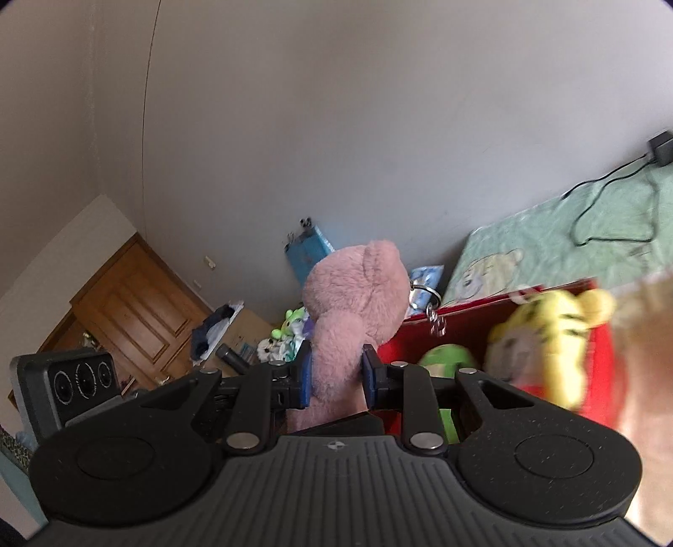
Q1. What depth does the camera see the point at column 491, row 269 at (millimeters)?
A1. 536

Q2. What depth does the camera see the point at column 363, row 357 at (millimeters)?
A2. 121

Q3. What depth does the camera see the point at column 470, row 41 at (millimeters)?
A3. 409

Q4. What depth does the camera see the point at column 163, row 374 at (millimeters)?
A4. 2265

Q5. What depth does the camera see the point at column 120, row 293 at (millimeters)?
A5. 2238

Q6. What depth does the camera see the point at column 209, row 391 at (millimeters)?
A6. 75

